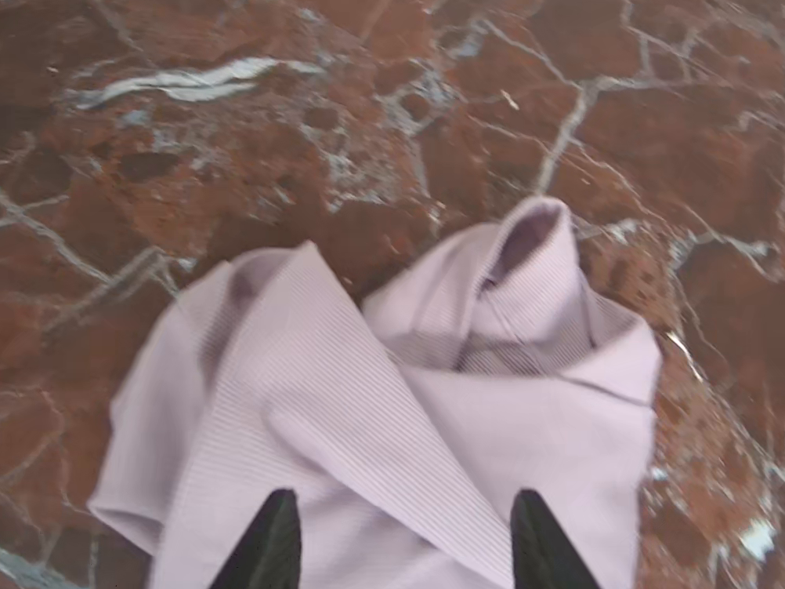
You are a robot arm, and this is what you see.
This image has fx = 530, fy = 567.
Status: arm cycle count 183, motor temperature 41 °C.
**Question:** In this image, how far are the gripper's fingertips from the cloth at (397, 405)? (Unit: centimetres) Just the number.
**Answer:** 10

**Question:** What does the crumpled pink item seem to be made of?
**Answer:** It seems to be made of soft, finely ribbed fabric.

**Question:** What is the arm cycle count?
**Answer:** 183 cycles

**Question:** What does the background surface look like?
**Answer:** It is a reddish-brown, marble-like surface with pale veins.

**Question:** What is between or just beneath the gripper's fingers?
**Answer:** Fabric

